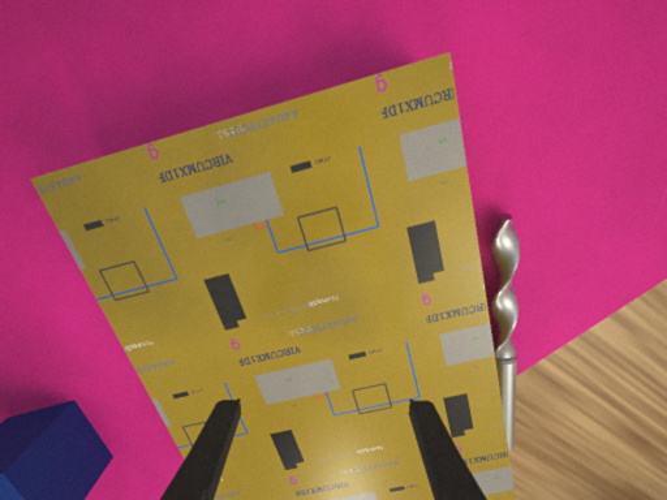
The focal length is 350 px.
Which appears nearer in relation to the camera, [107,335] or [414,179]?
[414,179]

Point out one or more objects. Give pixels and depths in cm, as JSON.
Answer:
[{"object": "block", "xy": [50, 455], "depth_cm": 16.1}, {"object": "book", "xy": [302, 285], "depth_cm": 12.1}]

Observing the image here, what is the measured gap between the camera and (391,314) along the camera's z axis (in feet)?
0.407

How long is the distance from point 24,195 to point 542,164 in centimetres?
21.2

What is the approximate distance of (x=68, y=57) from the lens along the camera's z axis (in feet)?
0.422

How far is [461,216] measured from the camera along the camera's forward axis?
0.112 metres

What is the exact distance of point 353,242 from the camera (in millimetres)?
115

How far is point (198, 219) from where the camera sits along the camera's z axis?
113 mm

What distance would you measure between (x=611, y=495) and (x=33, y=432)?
12.01 inches

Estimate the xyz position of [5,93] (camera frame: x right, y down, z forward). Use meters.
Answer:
(-0.124, -0.060, 0.133)

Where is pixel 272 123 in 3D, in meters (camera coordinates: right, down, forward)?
(-0.018, -0.038, 0.104)

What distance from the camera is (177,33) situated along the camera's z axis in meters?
0.126

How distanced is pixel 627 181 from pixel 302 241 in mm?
133

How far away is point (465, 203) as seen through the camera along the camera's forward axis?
0.111 meters

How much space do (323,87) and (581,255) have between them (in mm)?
129

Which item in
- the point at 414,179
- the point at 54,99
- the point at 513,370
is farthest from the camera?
the point at 513,370

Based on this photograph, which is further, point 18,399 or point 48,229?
point 18,399

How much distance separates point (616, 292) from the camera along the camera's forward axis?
0.157 m
